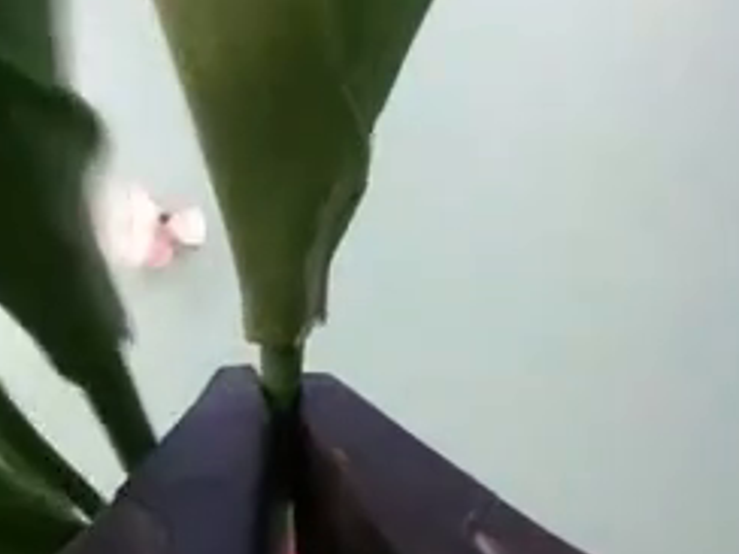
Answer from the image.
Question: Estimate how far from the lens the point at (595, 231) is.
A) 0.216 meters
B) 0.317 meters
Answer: B)

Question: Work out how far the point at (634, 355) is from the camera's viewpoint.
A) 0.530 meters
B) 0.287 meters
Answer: B)

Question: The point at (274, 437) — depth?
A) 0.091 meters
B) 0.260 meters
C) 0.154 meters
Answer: A)

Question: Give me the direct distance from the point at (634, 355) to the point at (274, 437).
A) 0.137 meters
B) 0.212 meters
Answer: B)

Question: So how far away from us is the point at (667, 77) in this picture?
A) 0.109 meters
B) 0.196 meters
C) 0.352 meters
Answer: C)

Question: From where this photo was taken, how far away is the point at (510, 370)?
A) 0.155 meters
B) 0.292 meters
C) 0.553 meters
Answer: B)

